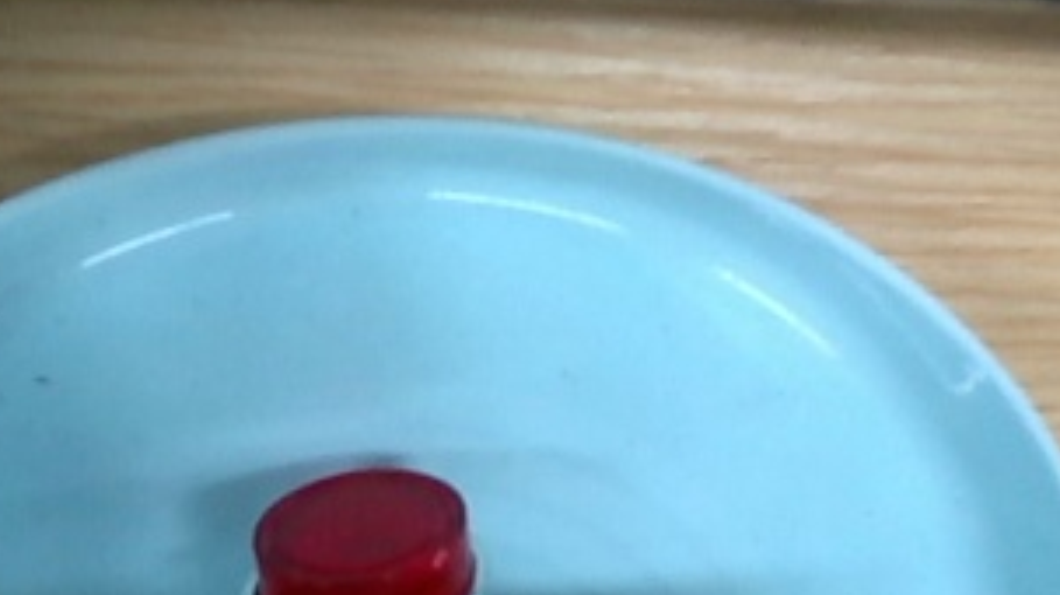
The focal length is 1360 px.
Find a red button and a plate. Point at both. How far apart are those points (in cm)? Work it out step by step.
Red button: pixel (362, 551), depth ≈ 14.7 cm
Plate: pixel (736, 456), depth ≈ 16.9 cm
Difference across the image ≈ 4.4 cm
Depth difference = 16.9 - 14.7 = 2.2 cm
Straight-line distance = √(difference across the image² + depth difference²) = √(4.4² + 2.2²) = 4.9 cm
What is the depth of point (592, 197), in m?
0.154
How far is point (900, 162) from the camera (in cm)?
16.6
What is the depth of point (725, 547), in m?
0.172
